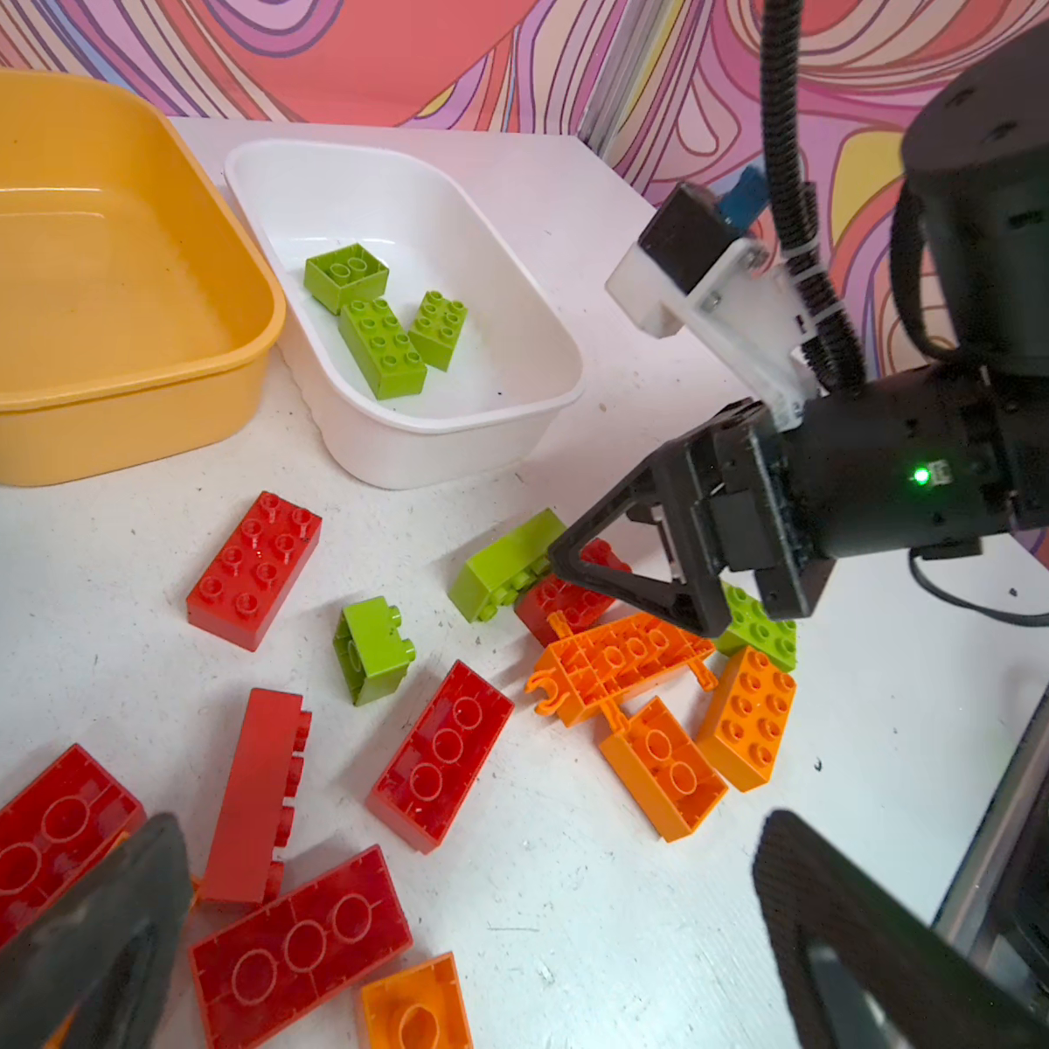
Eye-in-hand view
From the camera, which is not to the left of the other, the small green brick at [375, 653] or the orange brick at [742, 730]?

the orange brick

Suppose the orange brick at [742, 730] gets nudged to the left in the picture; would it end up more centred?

yes

